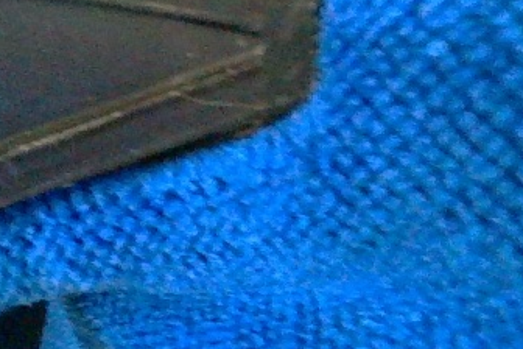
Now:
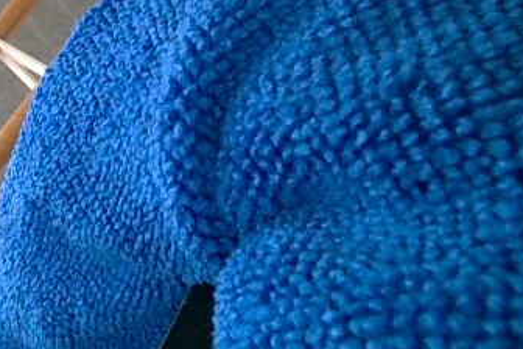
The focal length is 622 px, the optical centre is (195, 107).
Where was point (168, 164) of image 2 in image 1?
moved
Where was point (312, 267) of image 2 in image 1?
moved
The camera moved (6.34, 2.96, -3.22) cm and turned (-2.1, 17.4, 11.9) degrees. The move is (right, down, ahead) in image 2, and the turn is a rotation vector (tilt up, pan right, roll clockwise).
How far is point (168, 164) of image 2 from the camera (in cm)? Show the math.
In image 1: it moved, so can't triangulate
Depth by eye ≈ 7.4 cm
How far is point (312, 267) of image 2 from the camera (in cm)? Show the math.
In image 1: it moved, so can't triangulate
Depth by eye ≈ 6.3 cm
